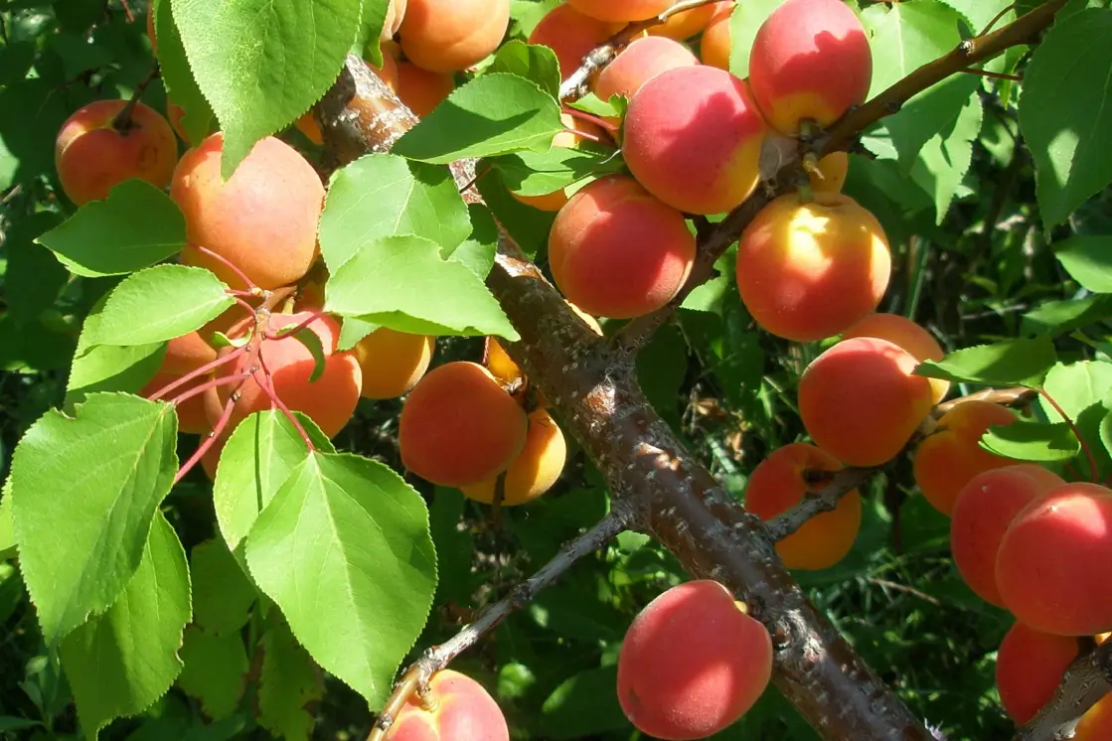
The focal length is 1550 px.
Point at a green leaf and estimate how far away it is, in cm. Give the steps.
Pixel: (347, 565)
Edge pixels: (318, 452), (381, 705)
Apparent span = sqrt((381 - 318)^2 + (705 - 452)^2) = 261 px
True span: about 6.9 cm
Distance from the camera = focal length * true span / apparent span = 1550 * 6.9 / 261 = 41.0 cm
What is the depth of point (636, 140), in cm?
45.8
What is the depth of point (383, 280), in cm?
40.8
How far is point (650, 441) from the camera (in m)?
0.502
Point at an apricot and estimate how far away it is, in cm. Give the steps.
Pixel: (250, 212)
Edge pixels: (181, 159), (314, 259)
Apparent span = sqrt((314 - 181)^2 + (259 - 159)^2) = 166 px
True span: about 4.9 cm
Distance from the camera = focal length * true span / apparent span = 1550 * 4.9 / 166 = 45.8 cm
